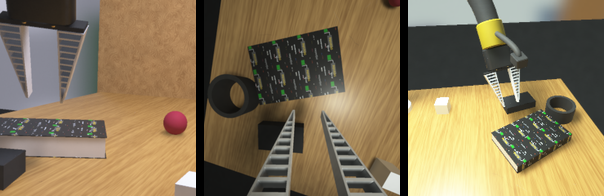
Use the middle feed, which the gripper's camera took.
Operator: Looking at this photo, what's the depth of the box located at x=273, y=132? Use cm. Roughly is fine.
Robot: 22 cm
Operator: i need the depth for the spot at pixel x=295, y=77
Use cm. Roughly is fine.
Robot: 20 cm
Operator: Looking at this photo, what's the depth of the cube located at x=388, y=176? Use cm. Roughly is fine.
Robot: 20 cm
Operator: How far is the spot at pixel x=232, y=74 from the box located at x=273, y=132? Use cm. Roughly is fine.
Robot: 19 cm
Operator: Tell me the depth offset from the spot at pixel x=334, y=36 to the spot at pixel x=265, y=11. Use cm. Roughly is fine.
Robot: 3 cm
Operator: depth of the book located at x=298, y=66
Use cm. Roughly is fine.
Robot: 20 cm
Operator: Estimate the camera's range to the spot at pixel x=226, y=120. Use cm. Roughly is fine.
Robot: 25 cm
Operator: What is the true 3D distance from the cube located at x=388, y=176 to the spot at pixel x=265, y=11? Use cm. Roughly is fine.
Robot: 46 cm
